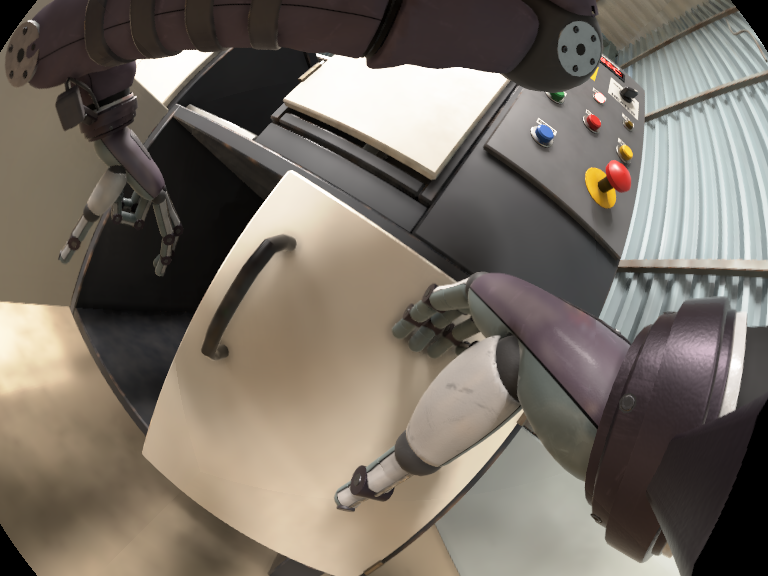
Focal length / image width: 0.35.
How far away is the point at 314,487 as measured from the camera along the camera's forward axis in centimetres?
22.1

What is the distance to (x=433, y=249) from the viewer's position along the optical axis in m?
0.273

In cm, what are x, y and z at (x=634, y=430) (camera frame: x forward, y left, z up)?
(2.9, -4.6, -2.6)

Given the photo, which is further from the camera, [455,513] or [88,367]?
[455,513]

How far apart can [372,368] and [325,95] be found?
0.317 meters

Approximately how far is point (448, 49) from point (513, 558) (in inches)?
32.92

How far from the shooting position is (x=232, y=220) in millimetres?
655

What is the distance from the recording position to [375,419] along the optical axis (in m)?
0.227

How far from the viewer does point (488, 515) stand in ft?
1.654

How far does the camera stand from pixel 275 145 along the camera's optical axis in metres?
0.297

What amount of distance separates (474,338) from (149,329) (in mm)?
658

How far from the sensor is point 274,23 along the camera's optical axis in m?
0.079

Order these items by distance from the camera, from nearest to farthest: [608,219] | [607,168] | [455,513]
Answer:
[607,168], [608,219], [455,513]

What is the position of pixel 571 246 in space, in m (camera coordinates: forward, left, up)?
(0.268, -0.224, 0.050)

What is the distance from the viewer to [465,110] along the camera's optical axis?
26.6cm

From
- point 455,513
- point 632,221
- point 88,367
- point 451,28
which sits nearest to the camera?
point 451,28

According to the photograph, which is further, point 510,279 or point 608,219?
point 608,219

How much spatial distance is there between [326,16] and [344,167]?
8.20 inches

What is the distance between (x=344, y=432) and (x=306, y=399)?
47 mm

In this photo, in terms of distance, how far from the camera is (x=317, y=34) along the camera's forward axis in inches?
3.70

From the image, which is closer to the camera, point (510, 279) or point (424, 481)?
point (510, 279)

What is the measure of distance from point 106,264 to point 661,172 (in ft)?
5.508

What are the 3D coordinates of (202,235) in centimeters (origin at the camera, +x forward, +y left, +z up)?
(57.5, 46.1, 13.3)
